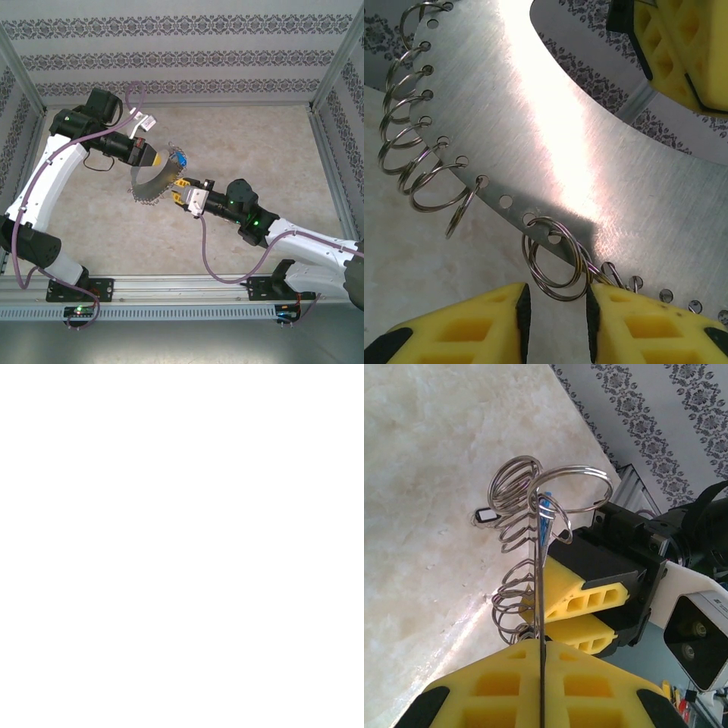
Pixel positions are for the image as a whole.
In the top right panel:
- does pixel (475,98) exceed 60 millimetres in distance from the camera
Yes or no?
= Yes.
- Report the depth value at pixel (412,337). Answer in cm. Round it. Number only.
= 6
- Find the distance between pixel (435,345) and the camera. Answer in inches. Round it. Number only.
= 2
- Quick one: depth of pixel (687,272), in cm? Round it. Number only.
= 9
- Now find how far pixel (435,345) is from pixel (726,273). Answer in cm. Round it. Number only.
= 8
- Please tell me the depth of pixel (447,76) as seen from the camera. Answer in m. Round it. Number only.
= 0.10
